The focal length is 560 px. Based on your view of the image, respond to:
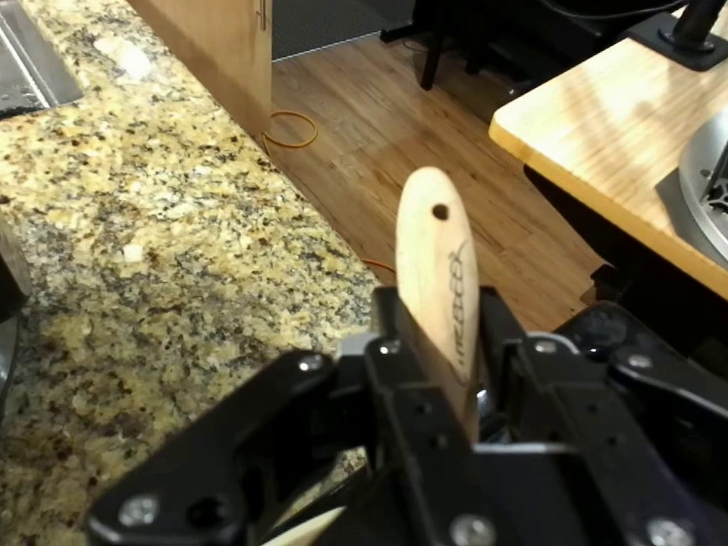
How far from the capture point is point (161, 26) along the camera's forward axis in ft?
4.035

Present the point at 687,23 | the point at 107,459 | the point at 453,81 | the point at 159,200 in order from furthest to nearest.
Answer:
the point at 453,81 > the point at 687,23 > the point at 159,200 > the point at 107,459

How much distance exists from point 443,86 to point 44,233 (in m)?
1.951

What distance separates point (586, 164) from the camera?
1.423 ft

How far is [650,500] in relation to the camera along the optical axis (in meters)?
0.075

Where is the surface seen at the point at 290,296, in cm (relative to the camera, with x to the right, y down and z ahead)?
(-4.7, 1.5, 35.7)

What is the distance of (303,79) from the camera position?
79.72 inches

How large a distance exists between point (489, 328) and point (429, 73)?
2077mm

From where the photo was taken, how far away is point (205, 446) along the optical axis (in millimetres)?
93

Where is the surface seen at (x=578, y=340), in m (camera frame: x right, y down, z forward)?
(0.109, 0.034, 0.290)

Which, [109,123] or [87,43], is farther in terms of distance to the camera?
[87,43]

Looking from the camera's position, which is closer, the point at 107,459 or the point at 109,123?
the point at 107,459

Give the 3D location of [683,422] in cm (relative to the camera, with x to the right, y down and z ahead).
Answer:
(6.3, 3.0, 11.3)

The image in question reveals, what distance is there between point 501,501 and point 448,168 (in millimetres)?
1793

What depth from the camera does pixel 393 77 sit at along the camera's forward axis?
2110 mm

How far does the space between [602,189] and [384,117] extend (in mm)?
1611

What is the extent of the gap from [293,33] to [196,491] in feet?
7.538

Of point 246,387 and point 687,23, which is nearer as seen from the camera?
point 246,387

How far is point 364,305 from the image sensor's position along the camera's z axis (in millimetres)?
362

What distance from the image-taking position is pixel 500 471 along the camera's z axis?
0.294 feet

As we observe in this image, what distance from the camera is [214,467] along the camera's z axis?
0.088 meters

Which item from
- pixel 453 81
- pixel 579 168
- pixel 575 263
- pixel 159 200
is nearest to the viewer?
pixel 159 200

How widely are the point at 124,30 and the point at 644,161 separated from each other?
1.583ft
